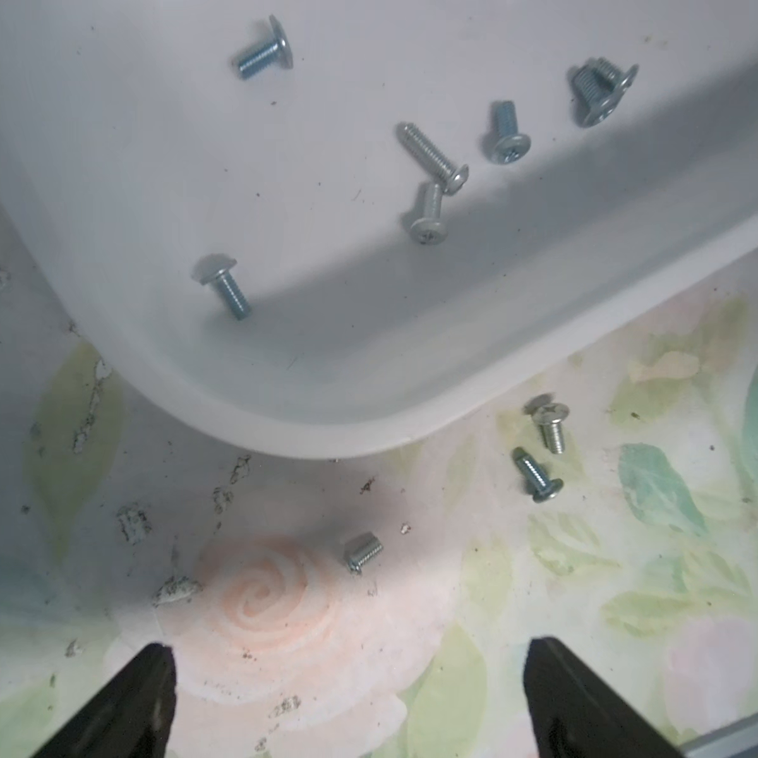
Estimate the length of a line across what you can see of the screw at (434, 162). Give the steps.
Actual span ≈ 2.4 cm
Opposite edges: (400, 135), (462, 184)
Span in pixels = sqrt((462 - 400)^2 + (184 - 135)^2) = 79 px
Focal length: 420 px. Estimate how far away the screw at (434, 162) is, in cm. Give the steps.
Distance = focal length * actual span / span in pixels = 420 * 2.4 / 79 = 12.8 cm
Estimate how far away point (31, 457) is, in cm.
12.9
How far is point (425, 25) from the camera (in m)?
0.132
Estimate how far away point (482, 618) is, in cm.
15.6
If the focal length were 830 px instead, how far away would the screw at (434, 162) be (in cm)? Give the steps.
Distance = focal length * actual span / span in pixels = 830 * 2.4 / 79 = 25.2 cm
